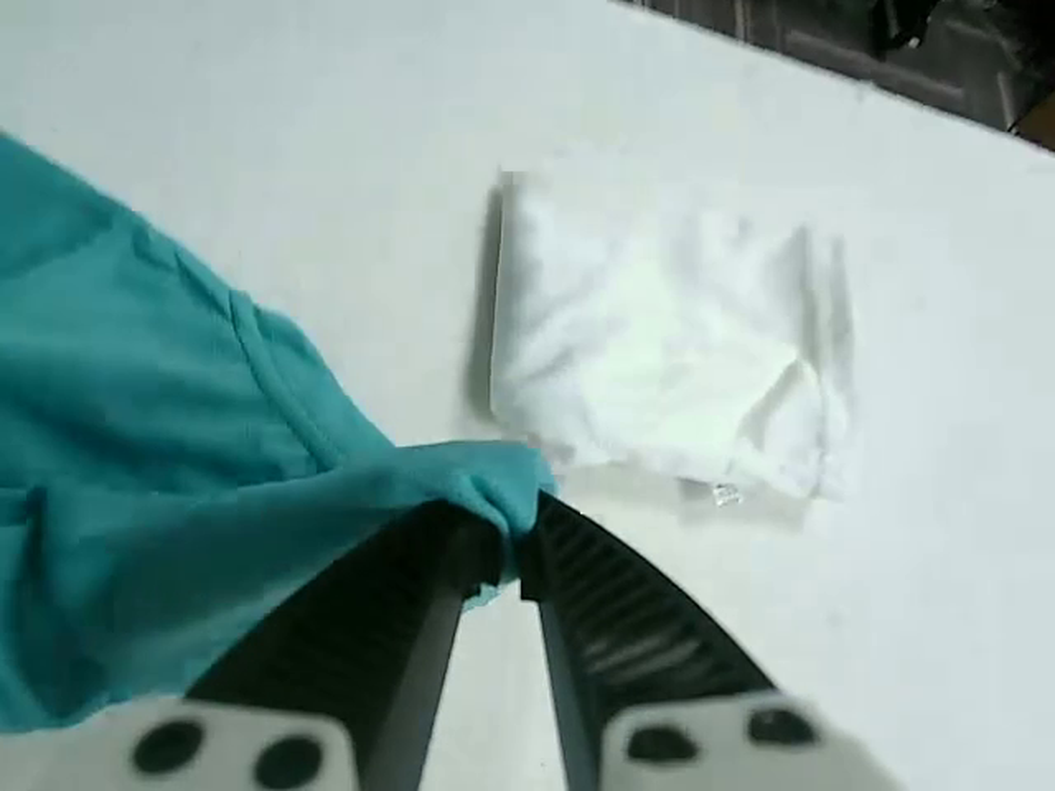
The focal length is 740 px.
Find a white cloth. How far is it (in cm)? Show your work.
Location: (676, 330)
Edge pixels: (494, 319), (852, 355)
Size in the image = sqrt((852 - 494)^2 + (355 - 319)^2) = 360 px
Real size: about 15.6 cm
Distance = focal length * real size / size in the image = 740 * 15.6 / 360 = 32.1 cm
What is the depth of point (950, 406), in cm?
36.4
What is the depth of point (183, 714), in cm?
7.7
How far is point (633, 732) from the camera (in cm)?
7.6
